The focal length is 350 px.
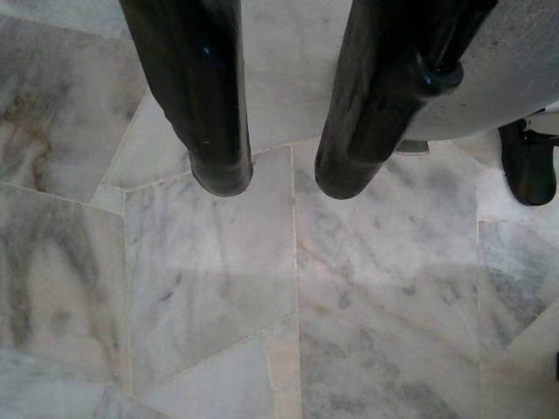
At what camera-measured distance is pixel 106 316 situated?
0.65 metres

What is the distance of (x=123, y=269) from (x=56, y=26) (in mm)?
478

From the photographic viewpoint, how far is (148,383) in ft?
2.10

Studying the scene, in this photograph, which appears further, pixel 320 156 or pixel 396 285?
pixel 396 285

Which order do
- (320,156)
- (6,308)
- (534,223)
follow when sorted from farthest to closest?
(6,308) > (534,223) > (320,156)

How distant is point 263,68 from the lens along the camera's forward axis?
0.61m

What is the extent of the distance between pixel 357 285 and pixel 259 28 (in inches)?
19.17

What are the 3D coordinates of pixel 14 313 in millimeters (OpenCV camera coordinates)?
(-518, 204, 662)

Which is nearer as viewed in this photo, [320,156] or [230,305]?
[320,156]

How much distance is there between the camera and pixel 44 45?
25.61 inches

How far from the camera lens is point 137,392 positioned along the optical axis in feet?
2.11

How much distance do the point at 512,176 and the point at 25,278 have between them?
90.1 cm

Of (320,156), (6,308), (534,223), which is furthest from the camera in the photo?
(6,308)

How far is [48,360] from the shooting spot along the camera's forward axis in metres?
0.66

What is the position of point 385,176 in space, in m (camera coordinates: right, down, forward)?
(0.178, -0.054, 0.596)

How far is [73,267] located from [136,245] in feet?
0.44

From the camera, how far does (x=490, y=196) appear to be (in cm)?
58.3

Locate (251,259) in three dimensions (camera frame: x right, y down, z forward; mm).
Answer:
(-54, 92, 619)

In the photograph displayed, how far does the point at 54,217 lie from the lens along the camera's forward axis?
2.140ft

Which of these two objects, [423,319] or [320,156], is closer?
[320,156]

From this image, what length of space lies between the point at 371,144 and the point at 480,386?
2.266ft

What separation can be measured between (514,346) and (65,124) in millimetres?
900

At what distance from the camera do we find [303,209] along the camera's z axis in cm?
61.0
